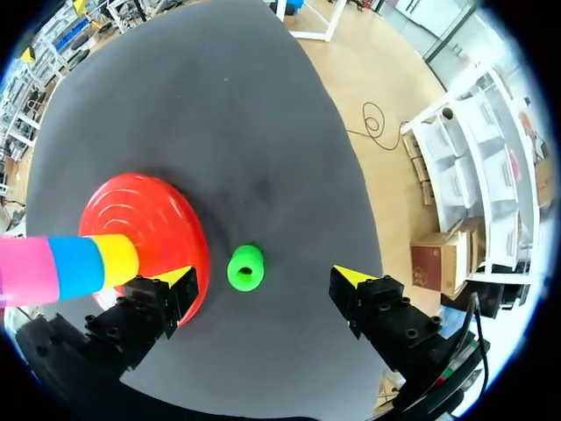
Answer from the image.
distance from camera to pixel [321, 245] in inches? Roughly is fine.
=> 7 inches.
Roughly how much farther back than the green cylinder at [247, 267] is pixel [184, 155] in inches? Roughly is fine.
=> 2 inches.
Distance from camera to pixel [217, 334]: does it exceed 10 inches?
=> No.
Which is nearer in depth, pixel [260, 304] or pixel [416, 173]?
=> Pixel [260, 304].
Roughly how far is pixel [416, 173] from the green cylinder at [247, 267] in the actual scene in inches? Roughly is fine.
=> 57 inches.
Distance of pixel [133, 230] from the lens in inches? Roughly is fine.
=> 5 inches.
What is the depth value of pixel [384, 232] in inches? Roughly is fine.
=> 38 inches.
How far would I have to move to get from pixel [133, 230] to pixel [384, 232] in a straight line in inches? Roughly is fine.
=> 46 inches.
